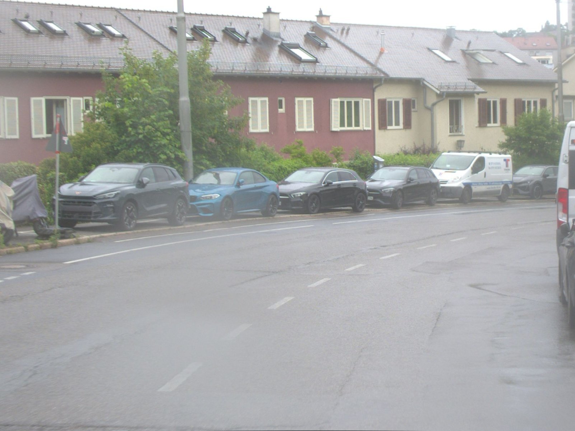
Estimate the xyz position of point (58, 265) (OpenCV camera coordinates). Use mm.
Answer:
(-3870, 839, 20873)

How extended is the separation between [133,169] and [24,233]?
6.14 meters

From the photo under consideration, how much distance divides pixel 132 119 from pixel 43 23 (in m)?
10.9

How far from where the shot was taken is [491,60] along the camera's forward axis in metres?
66.2

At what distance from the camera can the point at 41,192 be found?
26.3m

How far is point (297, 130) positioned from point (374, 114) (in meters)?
5.26

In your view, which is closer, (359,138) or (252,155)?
(252,155)

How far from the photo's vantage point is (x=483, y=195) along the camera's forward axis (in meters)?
47.9

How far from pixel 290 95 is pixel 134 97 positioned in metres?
14.1

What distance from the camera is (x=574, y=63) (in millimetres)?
73576

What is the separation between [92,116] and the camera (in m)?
45.8

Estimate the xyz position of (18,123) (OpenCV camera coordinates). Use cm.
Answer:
(-947, -323, 4355)

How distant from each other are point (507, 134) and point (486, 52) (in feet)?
16.3

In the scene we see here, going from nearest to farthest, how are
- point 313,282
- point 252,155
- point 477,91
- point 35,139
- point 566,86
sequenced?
1. point 313,282
2. point 252,155
3. point 35,139
4. point 477,91
5. point 566,86

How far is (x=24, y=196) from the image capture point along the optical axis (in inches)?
982

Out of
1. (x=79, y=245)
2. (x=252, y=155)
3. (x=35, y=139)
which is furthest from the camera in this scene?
(x=35, y=139)

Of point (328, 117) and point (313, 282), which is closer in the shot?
point (313, 282)

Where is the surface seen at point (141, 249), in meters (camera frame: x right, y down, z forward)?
(-2.92, 0.67, 24.73)

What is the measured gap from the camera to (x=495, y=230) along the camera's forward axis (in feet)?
113

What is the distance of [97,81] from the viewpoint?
151ft

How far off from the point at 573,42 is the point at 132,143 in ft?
96.3

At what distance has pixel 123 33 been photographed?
49589 mm

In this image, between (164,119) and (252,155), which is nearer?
(164,119)
